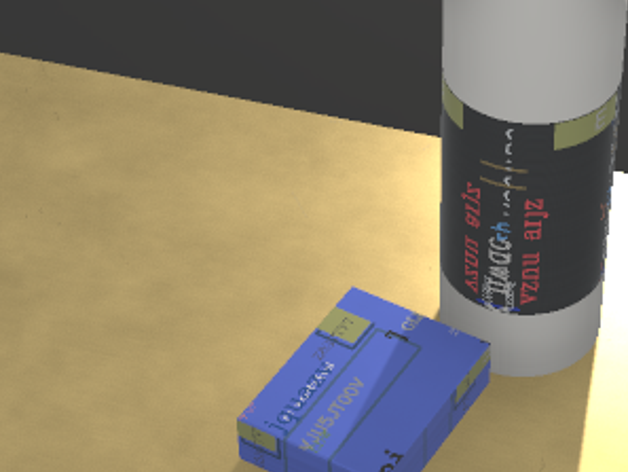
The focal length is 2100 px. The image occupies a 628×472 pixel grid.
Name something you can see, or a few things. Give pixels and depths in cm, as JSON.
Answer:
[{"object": "box", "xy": [364, 403], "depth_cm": 91.1}, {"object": "bottle", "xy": [531, 85], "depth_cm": 84.1}]

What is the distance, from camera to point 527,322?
3.058 ft

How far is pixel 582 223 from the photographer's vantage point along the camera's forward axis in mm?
900

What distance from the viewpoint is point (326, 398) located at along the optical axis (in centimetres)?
91.3

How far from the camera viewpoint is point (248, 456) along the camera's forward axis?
36.21 inches

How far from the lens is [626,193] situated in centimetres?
104.6

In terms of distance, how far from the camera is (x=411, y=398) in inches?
35.89
